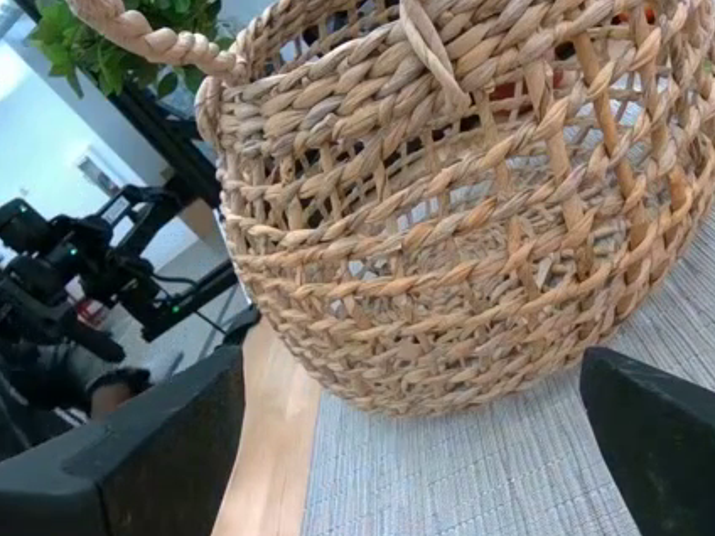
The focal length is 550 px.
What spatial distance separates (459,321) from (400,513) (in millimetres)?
126

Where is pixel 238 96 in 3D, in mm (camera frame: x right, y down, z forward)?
(-51, -73, 235)

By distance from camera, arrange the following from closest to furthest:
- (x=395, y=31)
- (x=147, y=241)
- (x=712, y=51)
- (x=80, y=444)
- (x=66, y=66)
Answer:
(x=80, y=444) < (x=395, y=31) < (x=712, y=51) < (x=66, y=66) < (x=147, y=241)

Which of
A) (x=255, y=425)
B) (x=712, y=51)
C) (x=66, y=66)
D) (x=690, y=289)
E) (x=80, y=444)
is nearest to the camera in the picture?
(x=80, y=444)

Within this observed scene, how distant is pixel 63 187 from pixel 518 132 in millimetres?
4886

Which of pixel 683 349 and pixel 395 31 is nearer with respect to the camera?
pixel 395 31

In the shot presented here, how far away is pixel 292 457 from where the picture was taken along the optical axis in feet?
1.268

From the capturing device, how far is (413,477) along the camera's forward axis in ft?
0.982

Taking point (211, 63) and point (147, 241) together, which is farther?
point (147, 241)

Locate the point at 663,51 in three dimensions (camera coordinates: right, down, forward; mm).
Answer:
(116, -82, 204)

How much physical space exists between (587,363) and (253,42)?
1.094 ft

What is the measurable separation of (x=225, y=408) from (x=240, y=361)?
0.012 meters

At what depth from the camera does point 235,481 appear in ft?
1.353

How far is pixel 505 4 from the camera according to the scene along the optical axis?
0.590 feet

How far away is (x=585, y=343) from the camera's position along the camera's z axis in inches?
9.48

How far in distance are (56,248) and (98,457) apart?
2.738 feet

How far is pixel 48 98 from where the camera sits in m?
4.209

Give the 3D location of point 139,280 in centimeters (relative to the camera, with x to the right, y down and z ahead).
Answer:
(-34.9, 2.0, 88.2)

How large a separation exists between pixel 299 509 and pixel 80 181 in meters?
4.698

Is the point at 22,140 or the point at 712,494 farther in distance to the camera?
the point at 22,140

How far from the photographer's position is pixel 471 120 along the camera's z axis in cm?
19.5

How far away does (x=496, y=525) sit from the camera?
0.245 m

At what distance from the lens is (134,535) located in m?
0.066
